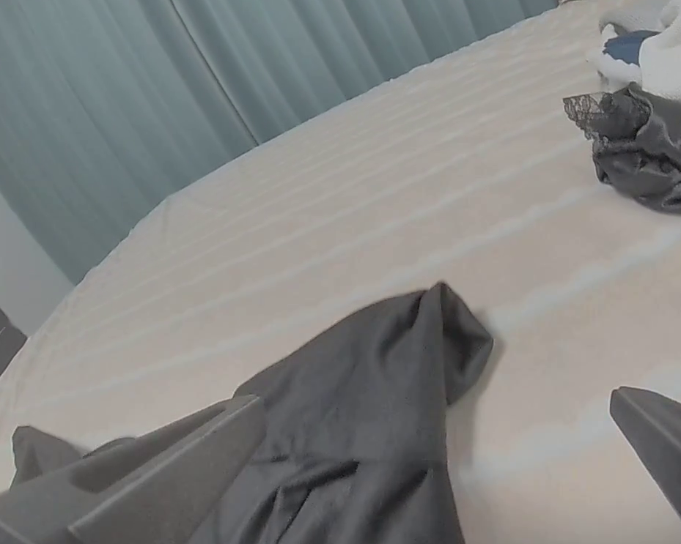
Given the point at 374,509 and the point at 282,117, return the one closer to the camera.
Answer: The point at 374,509.
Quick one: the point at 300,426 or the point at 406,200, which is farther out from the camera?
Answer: The point at 406,200.
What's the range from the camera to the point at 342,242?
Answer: 36.9 cm.
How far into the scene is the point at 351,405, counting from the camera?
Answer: 17.3 cm.
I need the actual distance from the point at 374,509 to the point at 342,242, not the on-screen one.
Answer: 26.0 cm.
